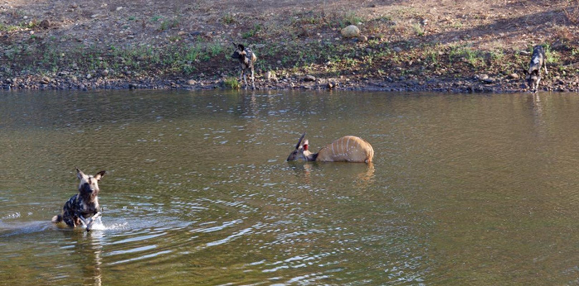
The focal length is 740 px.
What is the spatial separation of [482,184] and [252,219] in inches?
164

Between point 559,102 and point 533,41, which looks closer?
point 559,102

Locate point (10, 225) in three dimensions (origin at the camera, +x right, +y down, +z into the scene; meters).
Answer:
(-4.01, 1.19, 10.62)

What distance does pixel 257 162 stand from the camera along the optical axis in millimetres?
14648

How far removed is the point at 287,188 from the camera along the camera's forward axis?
1262cm

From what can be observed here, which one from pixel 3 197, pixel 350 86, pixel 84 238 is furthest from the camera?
pixel 350 86

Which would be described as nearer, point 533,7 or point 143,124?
point 143,124

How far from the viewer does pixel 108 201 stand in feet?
39.0

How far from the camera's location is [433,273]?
8430 millimetres

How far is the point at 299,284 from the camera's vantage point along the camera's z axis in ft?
26.8

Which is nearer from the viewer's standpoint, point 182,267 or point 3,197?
point 182,267

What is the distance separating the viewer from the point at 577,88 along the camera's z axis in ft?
76.5

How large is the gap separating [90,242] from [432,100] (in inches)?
567

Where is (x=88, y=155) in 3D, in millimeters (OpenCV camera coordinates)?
(-4181, 257, 15383)

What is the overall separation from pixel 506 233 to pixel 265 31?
2124 centimetres

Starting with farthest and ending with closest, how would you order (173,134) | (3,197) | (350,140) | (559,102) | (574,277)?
(559,102), (173,134), (350,140), (3,197), (574,277)

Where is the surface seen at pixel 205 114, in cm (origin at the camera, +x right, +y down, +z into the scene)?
(-232, -79, 2044)

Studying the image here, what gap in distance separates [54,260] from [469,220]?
5.57 meters

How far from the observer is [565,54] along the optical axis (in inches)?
1001

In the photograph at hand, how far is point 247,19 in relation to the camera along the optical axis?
30844mm

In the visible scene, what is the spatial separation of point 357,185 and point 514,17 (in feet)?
60.0

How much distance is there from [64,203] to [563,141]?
1017cm

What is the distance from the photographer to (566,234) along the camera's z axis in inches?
380
